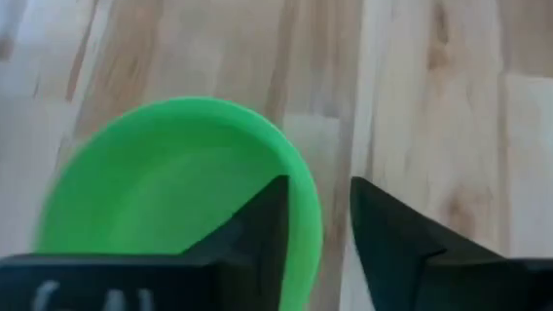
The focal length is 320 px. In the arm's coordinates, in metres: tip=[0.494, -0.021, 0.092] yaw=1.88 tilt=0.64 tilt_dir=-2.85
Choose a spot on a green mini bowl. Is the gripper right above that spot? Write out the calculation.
Green mini bowl: at (178, 163)
Going straight down, the gripper lands at: (313, 209)
Error right in the image ≈ -0.066 m
Error up in the image ≈ 0.019 m
Image right, in the arm's axes = (cos(yaw), sin(yaw)) = (cos(1.88), sin(1.88)) = (-0.304, 0.953)
Image up, in the arm's axes = (-sin(yaw), cos(yaw)) = (-0.953, -0.304)
Move = error right * image right + error up * image up = -0.066 * (-0.304, 0.953) + 0.019 * (-0.953, -0.304) = (0.002, -0.069) m
Target = tip + move = (0.494, -0.021) + (0.002, -0.069) = (0.496, -0.090) m
Distance to move = sqrt(0.002^2 + (-0.069)^2) = 0.069 m
Lined up (within 0.02 m)? 0.069 >= 0.02, so no
